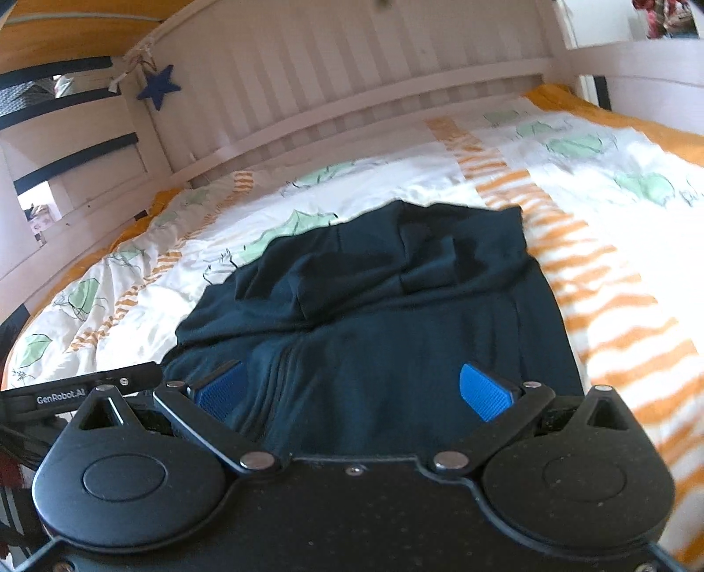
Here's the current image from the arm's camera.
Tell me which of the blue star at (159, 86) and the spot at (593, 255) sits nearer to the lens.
spot at (593, 255)
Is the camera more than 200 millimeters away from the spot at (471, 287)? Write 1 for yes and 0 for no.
1
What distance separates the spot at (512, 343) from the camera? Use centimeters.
20.7
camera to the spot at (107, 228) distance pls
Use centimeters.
101.0
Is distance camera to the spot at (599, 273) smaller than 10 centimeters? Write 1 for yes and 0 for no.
0
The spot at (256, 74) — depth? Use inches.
44.7
